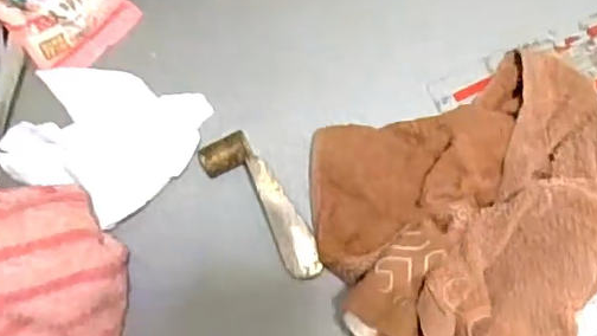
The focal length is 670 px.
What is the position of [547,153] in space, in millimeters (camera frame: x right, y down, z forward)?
(159, -9, 417)

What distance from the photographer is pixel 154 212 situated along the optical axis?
1.493 ft

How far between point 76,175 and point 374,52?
0.219 m

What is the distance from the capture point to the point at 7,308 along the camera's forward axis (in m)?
0.378

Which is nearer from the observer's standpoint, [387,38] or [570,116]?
[570,116]

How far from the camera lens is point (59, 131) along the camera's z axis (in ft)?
1.483

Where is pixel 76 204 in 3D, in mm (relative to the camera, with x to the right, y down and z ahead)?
(-129, 23, 407)

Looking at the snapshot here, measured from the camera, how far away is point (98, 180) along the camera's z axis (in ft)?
1.472

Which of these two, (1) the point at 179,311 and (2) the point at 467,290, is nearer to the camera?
(2) the point at 467,290

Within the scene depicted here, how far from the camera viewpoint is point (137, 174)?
1.485 feet

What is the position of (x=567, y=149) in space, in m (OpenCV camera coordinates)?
(0.170, -0.012, 0.412)

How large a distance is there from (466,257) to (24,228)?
25.3 cm

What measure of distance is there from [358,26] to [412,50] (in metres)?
0.043

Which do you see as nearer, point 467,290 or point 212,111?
point 467,290

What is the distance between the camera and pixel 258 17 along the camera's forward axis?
1.630 feet

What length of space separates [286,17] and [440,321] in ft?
0.799

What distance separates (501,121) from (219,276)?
22.2 cm

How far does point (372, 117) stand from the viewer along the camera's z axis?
1.536 ft

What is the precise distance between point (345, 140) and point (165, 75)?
136 mm

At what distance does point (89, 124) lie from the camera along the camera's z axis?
1.508ft

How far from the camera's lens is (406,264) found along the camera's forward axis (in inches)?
15.42
